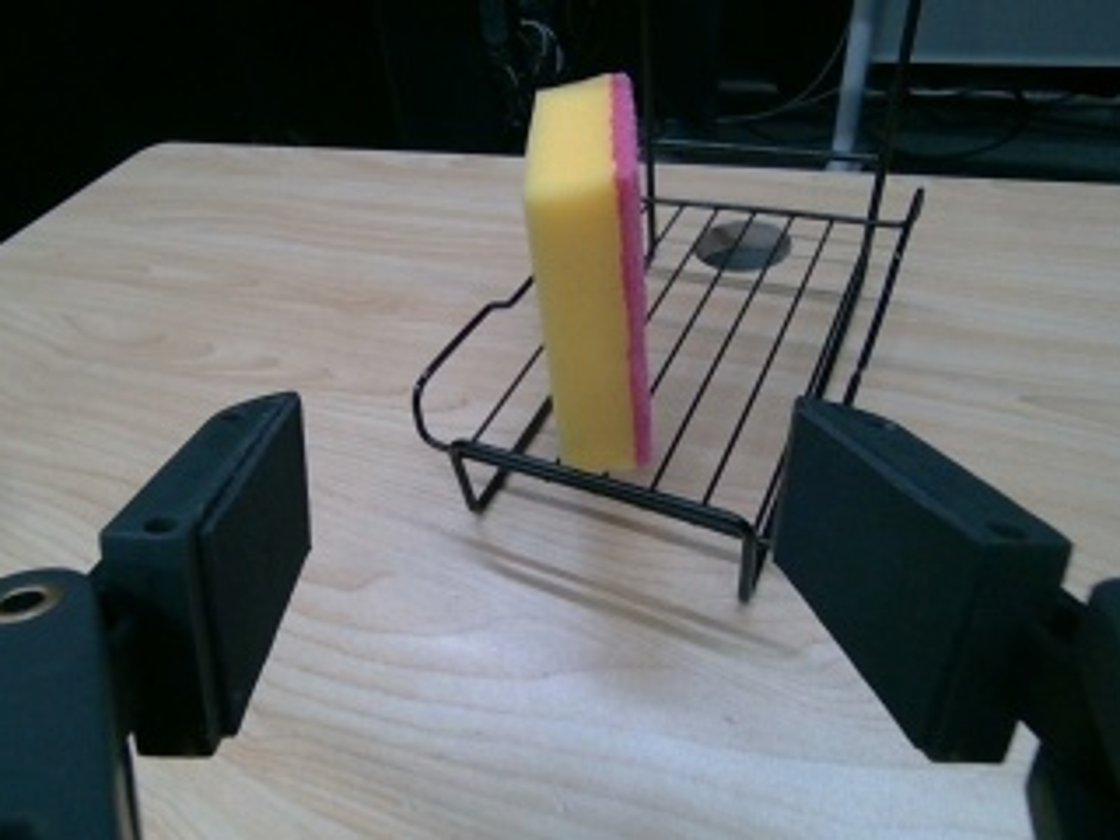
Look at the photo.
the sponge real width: 2.8 cm
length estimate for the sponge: 12.1 cm
